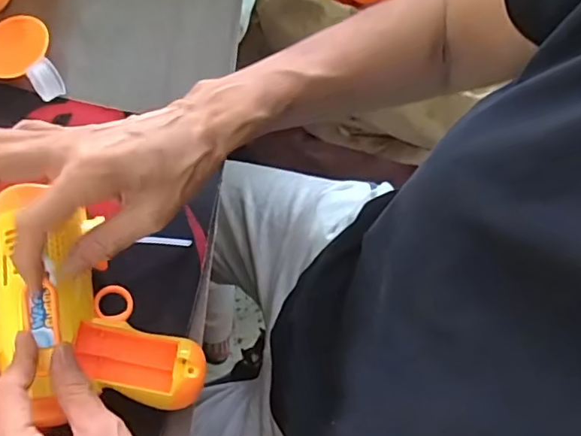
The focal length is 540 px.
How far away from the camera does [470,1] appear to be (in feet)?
1.24

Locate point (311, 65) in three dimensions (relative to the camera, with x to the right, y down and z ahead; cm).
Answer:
(1.0, -9.2, 34.4)

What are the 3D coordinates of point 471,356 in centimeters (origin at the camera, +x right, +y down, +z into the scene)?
(6.8, 5.5, 22.7)

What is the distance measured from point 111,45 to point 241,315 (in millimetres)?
721

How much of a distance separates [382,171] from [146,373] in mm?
541

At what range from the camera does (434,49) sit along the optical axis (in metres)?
0.39

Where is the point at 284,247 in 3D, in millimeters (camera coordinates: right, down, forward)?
(-9, 30, 549)

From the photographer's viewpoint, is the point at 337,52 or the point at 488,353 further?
the point at 337,52

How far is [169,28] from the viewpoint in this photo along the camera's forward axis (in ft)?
1.48

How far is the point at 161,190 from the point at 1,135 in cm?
8.8

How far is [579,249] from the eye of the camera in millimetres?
204

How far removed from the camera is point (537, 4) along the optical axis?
29.8 centimetres

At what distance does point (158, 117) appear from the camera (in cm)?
29.9

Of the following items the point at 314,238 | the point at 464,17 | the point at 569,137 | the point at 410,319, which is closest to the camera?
the point at 569,137

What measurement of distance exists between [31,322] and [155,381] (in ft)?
0.28

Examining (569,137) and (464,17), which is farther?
(464,17)

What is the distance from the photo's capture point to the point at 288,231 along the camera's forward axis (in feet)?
1.80

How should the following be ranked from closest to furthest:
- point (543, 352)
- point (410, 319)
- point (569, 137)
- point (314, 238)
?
point (543, 352)
point (569, 137)
point (410, 319)
point (314, 238)

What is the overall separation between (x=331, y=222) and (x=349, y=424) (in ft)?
0.85

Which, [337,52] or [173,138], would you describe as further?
[337,52]

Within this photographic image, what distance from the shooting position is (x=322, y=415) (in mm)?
345

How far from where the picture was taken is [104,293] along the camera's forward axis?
1.079 ft

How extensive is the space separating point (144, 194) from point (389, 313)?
0.455 feet
